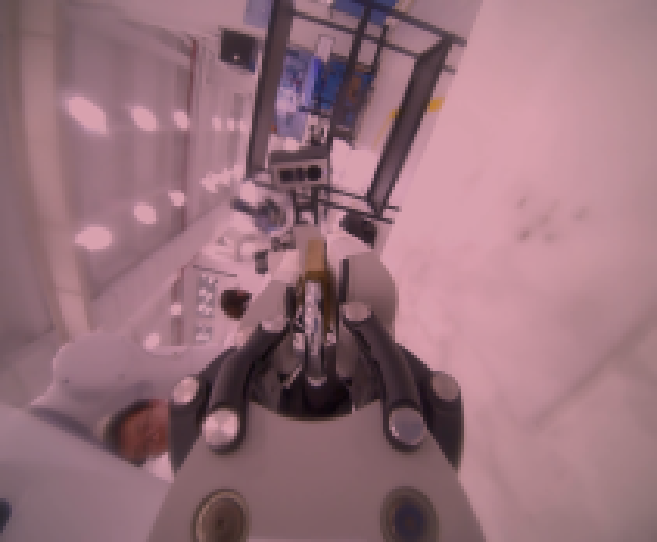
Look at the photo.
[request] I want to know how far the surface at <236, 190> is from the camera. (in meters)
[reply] 5.63 m
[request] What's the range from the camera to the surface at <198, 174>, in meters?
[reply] 4.79 m
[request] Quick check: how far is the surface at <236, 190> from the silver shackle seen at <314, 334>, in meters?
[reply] 6.13 m
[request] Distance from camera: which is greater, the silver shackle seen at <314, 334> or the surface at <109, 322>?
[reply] The surface at <109, 322>
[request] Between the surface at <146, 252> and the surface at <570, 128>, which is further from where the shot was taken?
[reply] The surface at <146, 252>
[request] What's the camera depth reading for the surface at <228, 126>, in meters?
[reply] 4.84 m
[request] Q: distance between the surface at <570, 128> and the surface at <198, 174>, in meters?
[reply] 5.59 m
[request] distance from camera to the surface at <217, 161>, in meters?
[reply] 5.08 m
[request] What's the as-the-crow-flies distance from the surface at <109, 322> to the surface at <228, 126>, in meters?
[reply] 4.10 m
